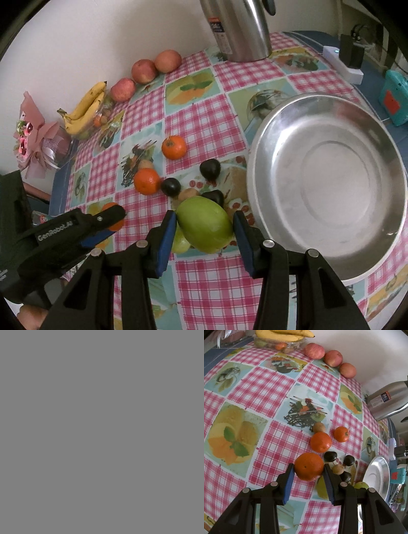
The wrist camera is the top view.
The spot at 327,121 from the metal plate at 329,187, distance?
about 9.5 cm
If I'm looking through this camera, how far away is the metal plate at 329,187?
about 14.0 cm
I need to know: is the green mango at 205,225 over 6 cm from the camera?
yes
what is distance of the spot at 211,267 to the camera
about 16.0 cm
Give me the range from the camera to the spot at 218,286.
about 14.7 cm
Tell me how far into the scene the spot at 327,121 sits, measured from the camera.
about 15.8 cm
